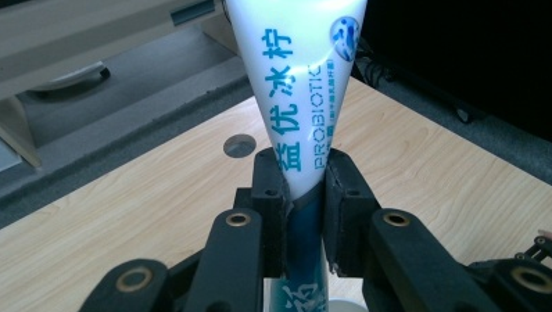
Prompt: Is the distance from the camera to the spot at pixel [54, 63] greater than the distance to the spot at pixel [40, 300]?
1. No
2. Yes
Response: 2

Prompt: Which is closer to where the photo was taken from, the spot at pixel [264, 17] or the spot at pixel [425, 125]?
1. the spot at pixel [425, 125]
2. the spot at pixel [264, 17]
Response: 2

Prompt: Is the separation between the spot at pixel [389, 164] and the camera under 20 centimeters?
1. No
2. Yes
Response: 1

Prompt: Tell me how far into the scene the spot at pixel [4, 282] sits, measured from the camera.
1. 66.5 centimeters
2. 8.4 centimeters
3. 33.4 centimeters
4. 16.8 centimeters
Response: 3

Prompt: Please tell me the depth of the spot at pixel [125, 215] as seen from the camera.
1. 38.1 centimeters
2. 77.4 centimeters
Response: 1

